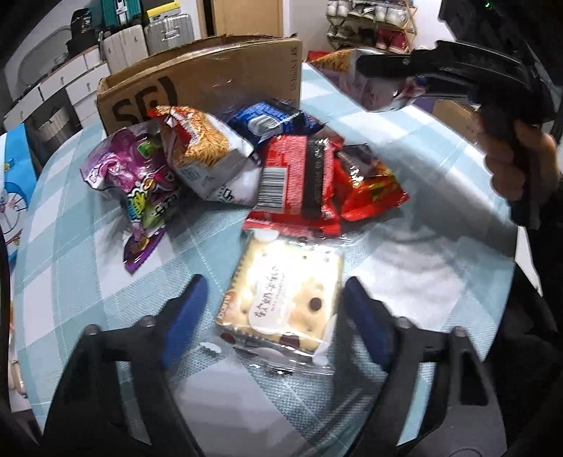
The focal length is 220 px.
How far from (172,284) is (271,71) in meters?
0.313

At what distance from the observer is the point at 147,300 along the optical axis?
174 millimetres

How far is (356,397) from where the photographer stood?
0.404 ft

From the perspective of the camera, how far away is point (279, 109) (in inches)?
9.96

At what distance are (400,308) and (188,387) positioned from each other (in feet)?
0.662

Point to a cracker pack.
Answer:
(282,299)

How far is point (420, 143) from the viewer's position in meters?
0.341

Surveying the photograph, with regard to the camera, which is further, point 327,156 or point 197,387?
point 327,156

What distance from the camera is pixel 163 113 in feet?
0.541

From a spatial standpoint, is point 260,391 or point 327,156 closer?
point 260,391

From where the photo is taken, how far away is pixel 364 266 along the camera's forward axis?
0.195m

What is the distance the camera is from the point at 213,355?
0.149 metres

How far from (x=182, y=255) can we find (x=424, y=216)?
293 millimetres

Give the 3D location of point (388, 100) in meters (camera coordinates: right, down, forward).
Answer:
(0.119, -0.126, 0.177)

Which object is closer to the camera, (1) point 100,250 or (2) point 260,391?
(2) point 260,391

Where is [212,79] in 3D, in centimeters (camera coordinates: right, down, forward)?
(-8.2, -18.7, 23.3)

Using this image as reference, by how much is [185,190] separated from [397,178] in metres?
0.288

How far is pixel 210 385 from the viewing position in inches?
5.23
